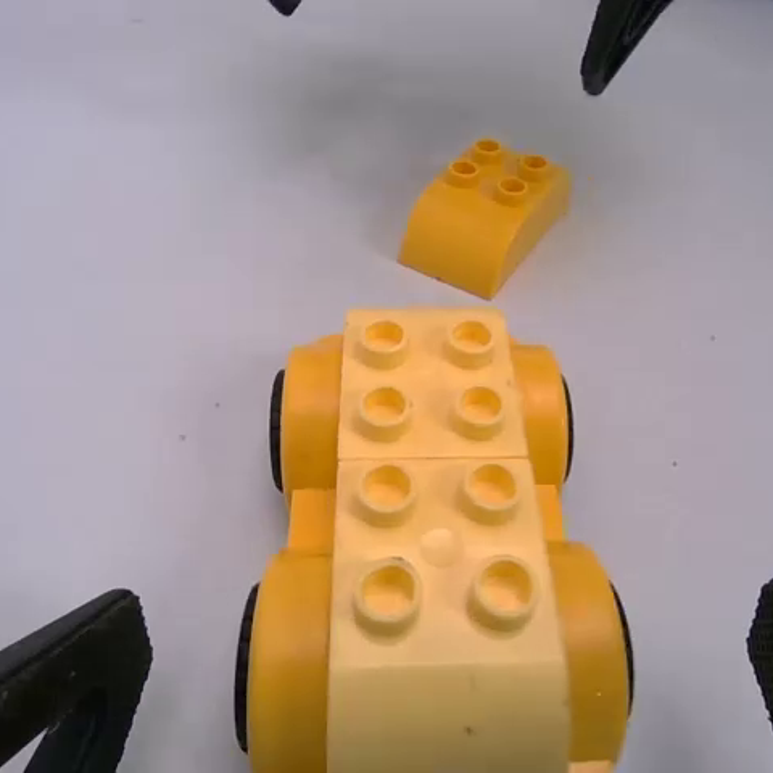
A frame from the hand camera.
From the wrist cam's viewpoint, getting the tool on the curved brick at (485, 219) means going up.
To line up with the curved brick at (485, 219), the gripper must shift right.
The forward offset of the curved brick at (485, 219) from the gripper's fingertips along the approach axis is 11.4 cm.
The car at (430, 540) sits 9.4 cm from the camera.
Measured sideways from the fingers, the position of the car at (430, 540) is 0.3 cm left.
